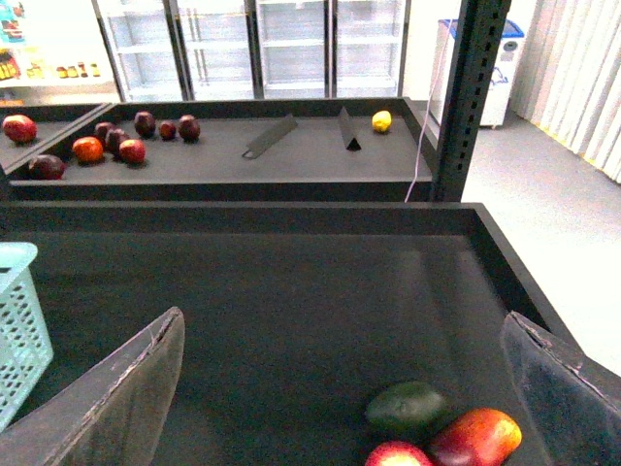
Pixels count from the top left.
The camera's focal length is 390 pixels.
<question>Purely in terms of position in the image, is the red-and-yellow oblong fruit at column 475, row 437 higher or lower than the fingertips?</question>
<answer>lower</answer>
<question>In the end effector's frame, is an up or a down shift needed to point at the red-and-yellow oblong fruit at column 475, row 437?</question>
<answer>down</answer>
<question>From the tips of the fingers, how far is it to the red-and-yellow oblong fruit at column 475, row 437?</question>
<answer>40.9 cm</answer>
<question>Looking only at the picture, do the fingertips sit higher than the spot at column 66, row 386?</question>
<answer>yes</answer>
